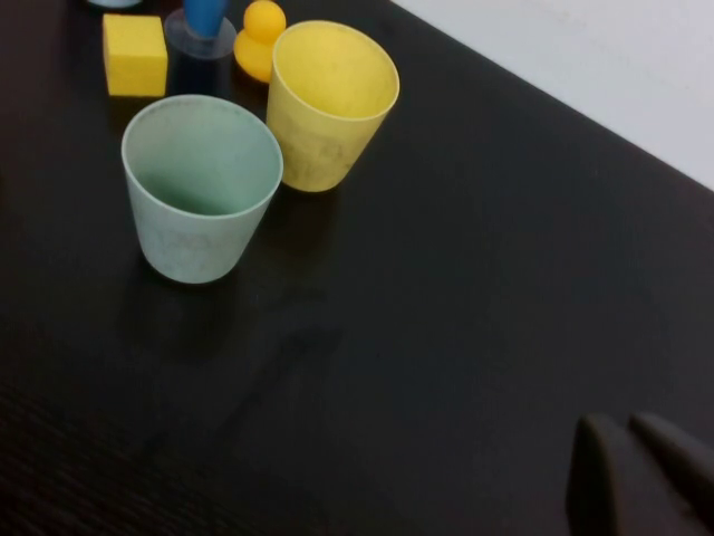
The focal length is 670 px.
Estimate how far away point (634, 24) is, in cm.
59.4
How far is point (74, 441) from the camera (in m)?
0.349
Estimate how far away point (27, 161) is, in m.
0.425
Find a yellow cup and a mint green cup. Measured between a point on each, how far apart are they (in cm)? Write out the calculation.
Yellow cup: at (336, 80), depth ~ 49.7 cm
Mint green cup: at (202, 159), depth ~ 42.7 cm
Difference across the image ~ 10.9 cm
Depth difference = 49.7 - 42.7 = 7.0 cm
Distance = sqrt(difference across the image**2 + depth difference**2) = sqrt(10.9**2 + 7.0**2) = 13.0 cm
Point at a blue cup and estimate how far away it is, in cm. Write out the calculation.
Position in the image: (202, 22)
Edge pixels: (186, 19), (222, 19)
Apparent size = 222 - 186 = 36 px
Physical size ~ 2.6 cm
Depth = focal length * physical size / apparent size = 670 * 2.6 / 36 = 48.4 cm
